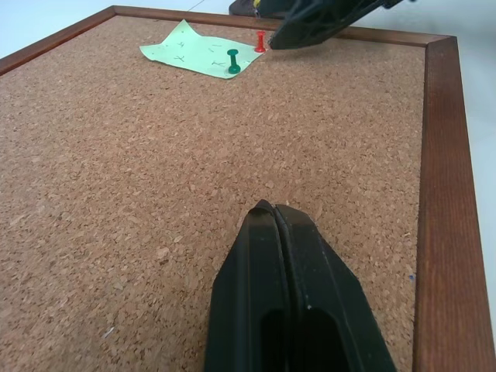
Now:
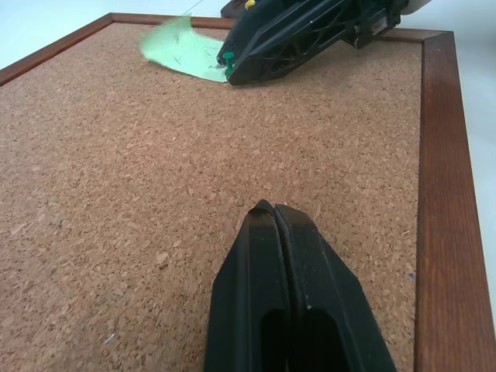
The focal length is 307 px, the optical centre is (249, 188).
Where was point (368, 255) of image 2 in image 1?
[369, 256]
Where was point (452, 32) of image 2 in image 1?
[455, 37]
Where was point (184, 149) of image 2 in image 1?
[186, 145]
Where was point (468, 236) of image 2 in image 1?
[468, 240]
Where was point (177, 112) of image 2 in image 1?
[179, 108]
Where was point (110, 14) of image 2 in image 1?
[113, 6]
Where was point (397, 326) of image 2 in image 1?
[397, 327]
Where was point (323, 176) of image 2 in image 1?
[325, 176]
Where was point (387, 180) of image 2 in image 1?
[389, 182]
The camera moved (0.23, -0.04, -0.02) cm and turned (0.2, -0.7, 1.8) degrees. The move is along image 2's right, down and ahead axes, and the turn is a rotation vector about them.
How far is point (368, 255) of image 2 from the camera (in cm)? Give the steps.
Match in image 1: (369, 256)
Lens distortion: small
With the camera's turn undone = (369, 256) rotated by (-0.2, 0.7, -1.8) degrees = (376, 254)
Parallax in x = 376 - 368 = 8 px, too small to triangulate
Depth by eye ~ 9.8 cm
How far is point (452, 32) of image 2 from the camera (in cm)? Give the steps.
Match in image 1: (455, 37)
Lens distortion: small
With the camera's turn undone = (455, 37) rotated by (-0.2, 0.7, -1.8) degrees = (455, 31)
Parallax in x = 455 - 452 = 3 px, too small to triangulate
Depth by eye ~ 20.0 cm
